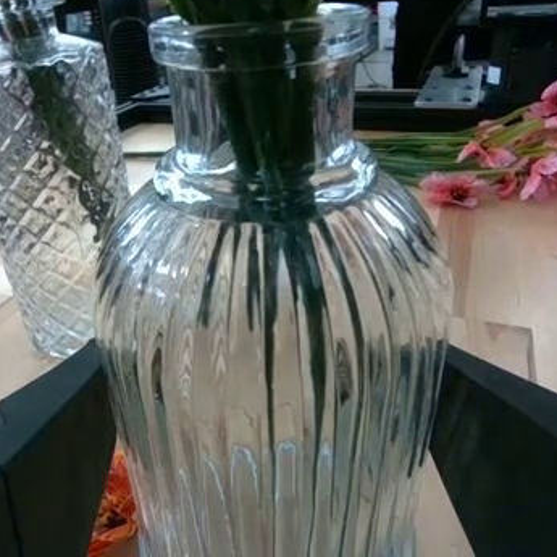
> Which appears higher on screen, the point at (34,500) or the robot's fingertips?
The robot's fingertips are higher in the photo.
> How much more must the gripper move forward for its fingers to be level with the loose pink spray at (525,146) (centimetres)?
About 23.0 centimetres, forward only.
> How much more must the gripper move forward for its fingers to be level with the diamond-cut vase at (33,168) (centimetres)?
About 8.5 centimetres, forward only.
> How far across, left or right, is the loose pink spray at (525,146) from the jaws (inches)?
Best guess: 6.9 inches right.
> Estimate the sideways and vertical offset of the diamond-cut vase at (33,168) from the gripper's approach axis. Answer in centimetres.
Move the gripper 7.6 centimetres left and 2.7 centimetres up.
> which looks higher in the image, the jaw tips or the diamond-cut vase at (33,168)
The diamond-cut vase at (33,168) is higher in the image.
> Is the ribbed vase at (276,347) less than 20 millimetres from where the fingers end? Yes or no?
No
